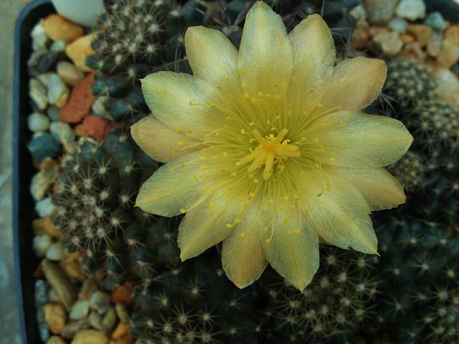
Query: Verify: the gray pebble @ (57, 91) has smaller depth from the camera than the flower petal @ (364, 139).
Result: No.
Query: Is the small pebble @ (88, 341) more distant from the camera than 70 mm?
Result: Yes.
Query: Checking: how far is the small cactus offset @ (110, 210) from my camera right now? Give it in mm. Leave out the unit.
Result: 128
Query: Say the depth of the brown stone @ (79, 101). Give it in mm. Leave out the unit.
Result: 150
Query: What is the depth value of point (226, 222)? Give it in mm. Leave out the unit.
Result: 110
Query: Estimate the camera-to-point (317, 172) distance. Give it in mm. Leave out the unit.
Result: 110
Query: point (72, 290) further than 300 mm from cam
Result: No.
